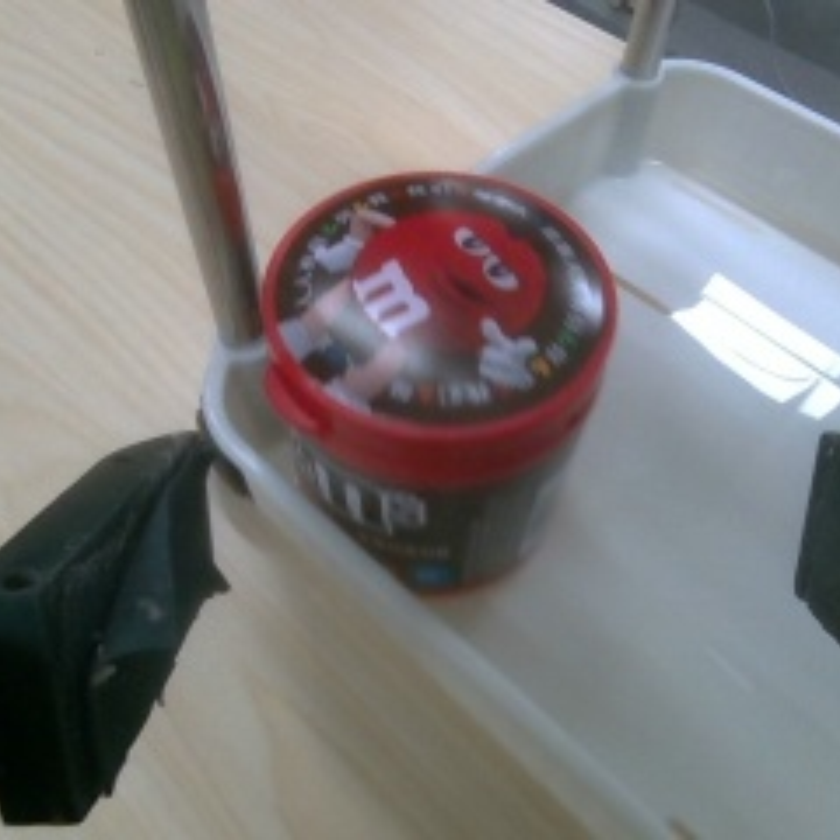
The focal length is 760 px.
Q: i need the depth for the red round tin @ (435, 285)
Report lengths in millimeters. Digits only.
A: 136
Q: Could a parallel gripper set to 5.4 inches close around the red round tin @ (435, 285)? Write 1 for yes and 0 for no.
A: 1
